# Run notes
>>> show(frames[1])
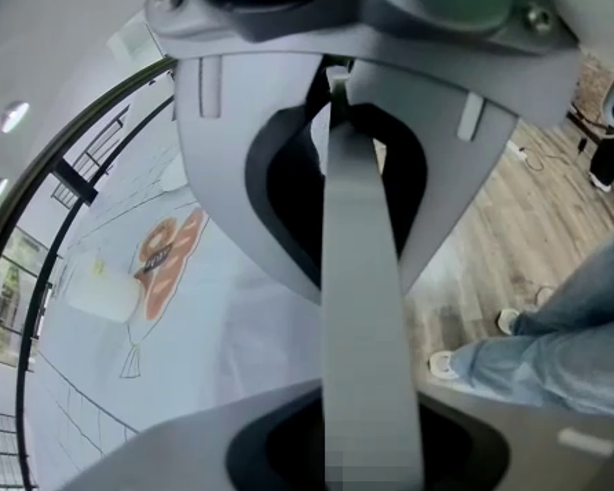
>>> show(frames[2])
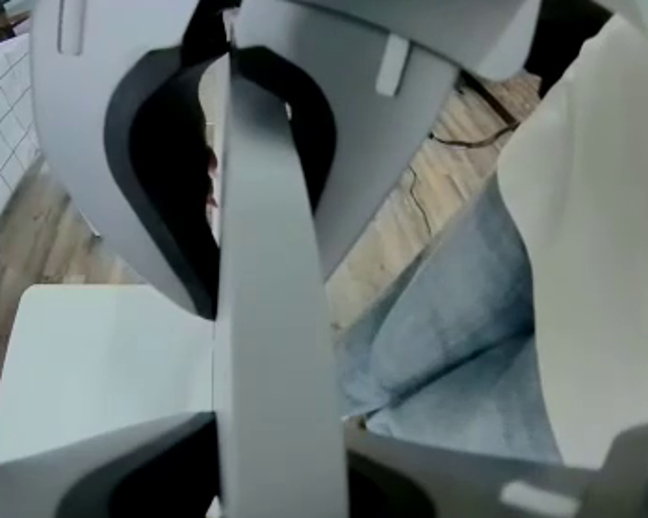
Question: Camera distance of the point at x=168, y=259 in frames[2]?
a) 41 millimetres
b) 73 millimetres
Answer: b

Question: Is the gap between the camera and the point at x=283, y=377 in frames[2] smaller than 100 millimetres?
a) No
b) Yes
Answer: b

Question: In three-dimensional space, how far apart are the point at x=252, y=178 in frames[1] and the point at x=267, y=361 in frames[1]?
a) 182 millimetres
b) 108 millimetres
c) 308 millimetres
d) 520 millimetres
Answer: b

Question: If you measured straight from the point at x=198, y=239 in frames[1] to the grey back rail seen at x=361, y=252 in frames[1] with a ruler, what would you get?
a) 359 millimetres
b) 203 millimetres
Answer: b

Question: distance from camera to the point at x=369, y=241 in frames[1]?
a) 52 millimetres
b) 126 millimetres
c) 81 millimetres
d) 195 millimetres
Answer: a

